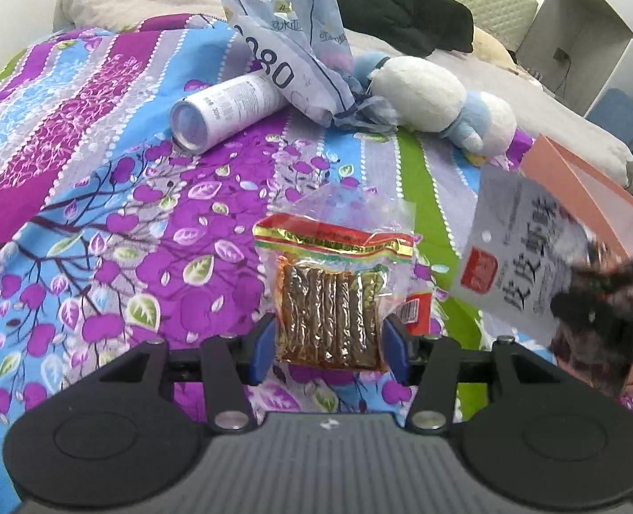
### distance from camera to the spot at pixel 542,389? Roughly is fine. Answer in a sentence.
From where the picture was taken, the spot at pixel 542,389 is about 61 mm away.

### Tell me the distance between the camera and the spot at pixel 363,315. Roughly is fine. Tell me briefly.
The spot at pixel 363,315 sits 153 mm from the camera.

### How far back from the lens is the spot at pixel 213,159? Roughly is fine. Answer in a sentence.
The z-distance from the camera to the spot at pixel 213,159 is 296 mm.

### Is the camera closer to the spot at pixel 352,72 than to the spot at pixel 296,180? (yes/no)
No.

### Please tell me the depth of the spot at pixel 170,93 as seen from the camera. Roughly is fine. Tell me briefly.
The spot at pixel 170,93 sits 334 mm from the camera.

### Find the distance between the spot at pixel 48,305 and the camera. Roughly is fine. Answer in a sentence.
The estimated depth of the spot at pixel 48,305 from the camera is 156 mm.

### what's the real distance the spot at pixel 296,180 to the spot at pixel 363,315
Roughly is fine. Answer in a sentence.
Measured in 3D, the distance from the spot at pixel 296,180 to the spot at pixel 363,315 is 182 mm.

